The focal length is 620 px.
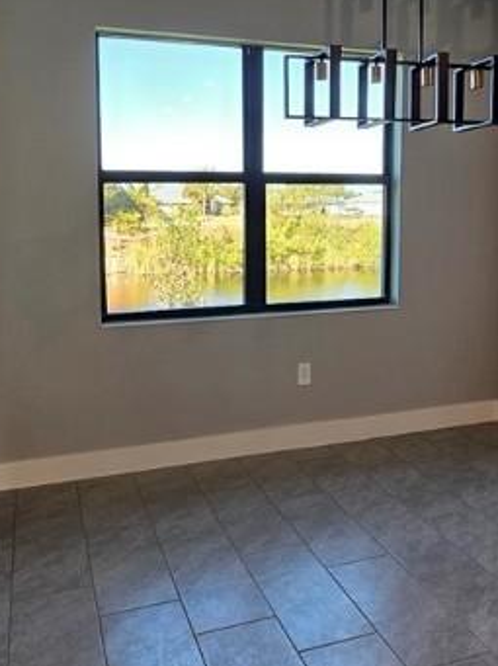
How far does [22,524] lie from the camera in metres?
2.74

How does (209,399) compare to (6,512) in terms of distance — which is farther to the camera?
(209,399)

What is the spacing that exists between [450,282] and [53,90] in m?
2.51

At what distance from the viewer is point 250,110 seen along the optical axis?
319cm

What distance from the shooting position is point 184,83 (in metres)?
3.06

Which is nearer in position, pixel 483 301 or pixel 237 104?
pixel 237 104

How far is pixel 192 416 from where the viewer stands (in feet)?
10.9

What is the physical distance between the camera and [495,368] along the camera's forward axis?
400 centimetres

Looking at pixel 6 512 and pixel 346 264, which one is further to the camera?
pixel 346 264

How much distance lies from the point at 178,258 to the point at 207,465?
43.2 inches

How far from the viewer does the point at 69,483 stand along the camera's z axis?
10.2 ft

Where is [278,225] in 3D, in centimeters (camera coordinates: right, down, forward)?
(16, -62, 340)

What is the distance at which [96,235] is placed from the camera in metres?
2.98

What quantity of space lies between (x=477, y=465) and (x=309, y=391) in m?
0.94

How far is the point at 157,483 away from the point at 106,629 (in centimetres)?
103

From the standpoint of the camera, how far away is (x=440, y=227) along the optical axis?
3695 millimetres

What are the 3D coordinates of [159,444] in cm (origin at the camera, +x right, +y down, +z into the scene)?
(-48, 55, 329)

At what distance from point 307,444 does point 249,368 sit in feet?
1.88

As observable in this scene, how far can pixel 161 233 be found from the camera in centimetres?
318

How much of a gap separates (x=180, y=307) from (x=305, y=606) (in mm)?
1587

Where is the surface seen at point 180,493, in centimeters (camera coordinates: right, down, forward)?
(-33, 73, 304)
